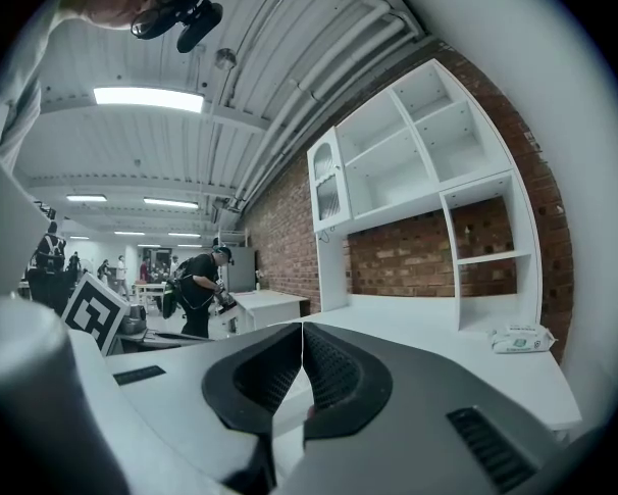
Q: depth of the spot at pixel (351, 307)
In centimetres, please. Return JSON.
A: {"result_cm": 95.4}
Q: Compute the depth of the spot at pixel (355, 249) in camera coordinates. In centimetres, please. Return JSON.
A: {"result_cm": 109.2}
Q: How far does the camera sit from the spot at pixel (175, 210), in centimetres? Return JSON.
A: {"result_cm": 338.1}
